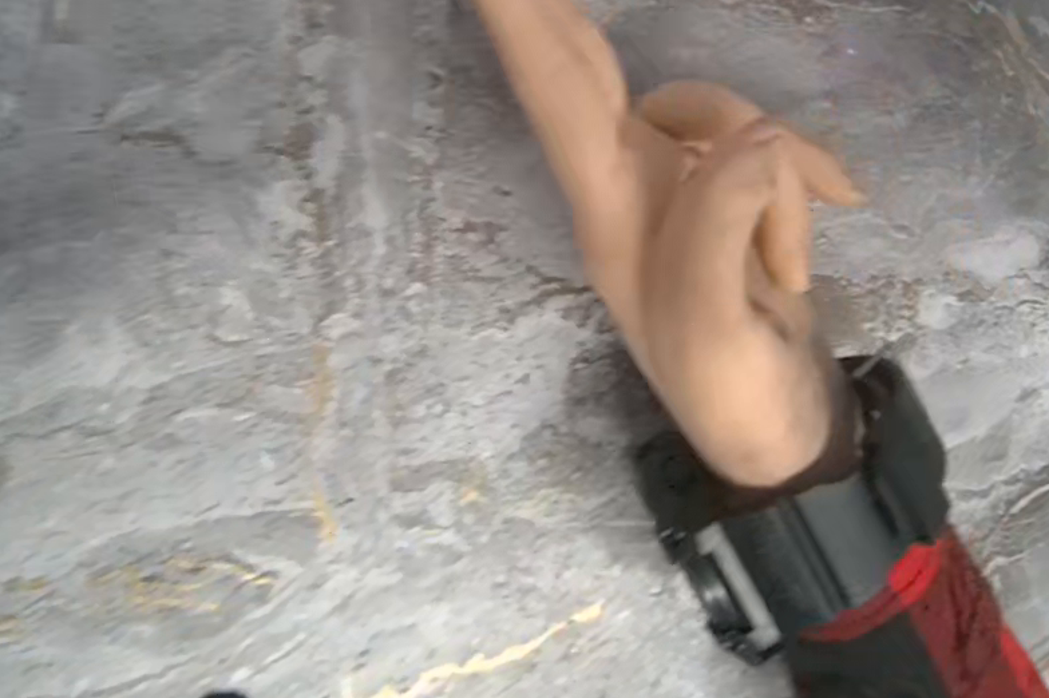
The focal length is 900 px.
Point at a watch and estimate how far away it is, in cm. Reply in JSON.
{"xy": [784, 562], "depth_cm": 21.1}
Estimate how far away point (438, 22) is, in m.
0.23
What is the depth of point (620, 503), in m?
0.25
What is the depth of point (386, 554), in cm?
22.4
